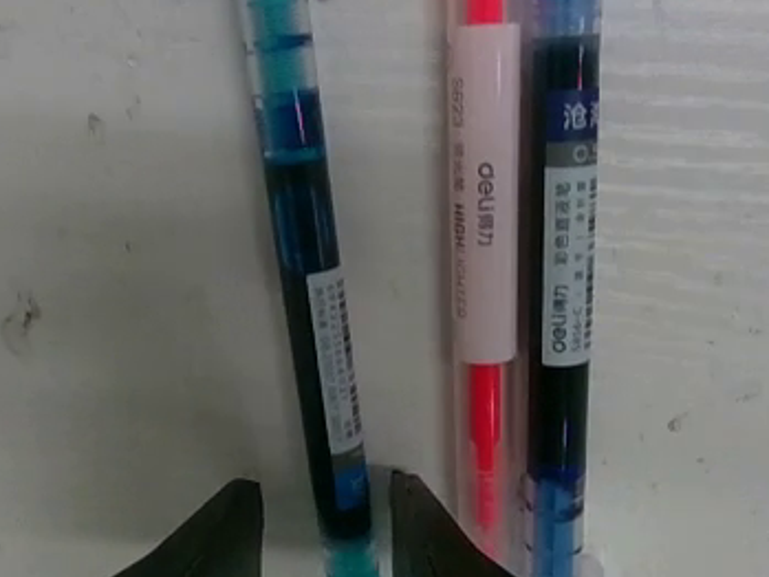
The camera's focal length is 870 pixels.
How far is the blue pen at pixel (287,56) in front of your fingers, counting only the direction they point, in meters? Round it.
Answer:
around 0.03 meters
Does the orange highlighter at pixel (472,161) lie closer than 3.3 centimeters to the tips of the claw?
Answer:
nope
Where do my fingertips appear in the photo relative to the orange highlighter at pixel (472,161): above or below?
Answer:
below
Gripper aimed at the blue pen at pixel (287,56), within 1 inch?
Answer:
nope
